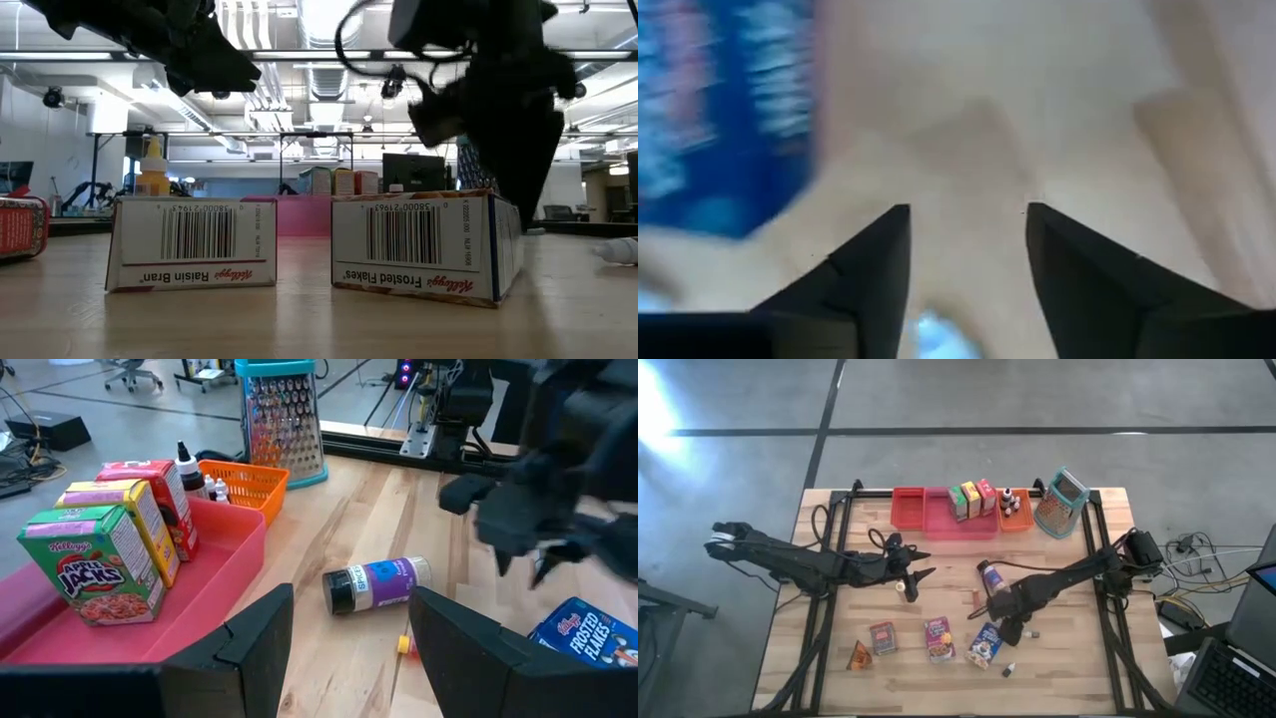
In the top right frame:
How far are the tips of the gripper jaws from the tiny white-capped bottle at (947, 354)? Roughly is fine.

0.07 meters

